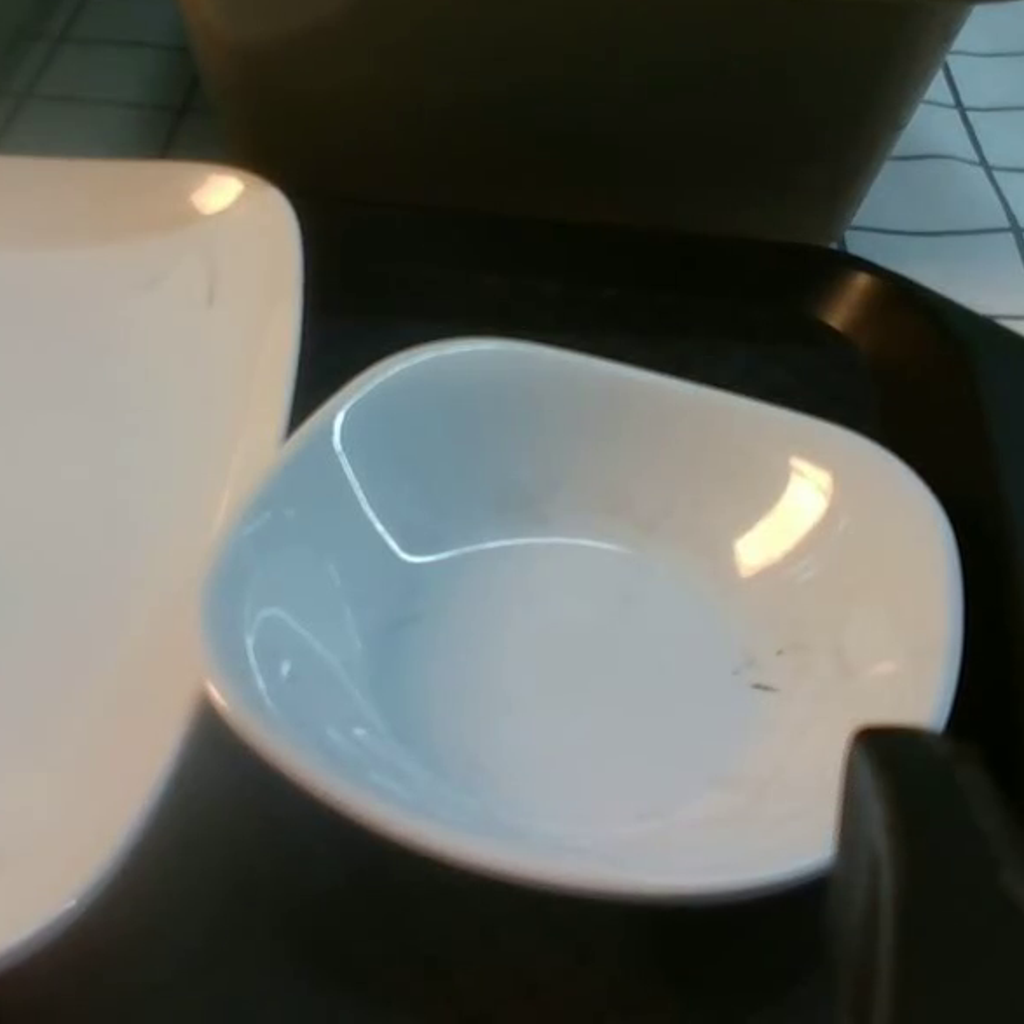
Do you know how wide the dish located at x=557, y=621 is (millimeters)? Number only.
129

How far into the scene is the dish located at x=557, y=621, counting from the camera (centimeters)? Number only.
31

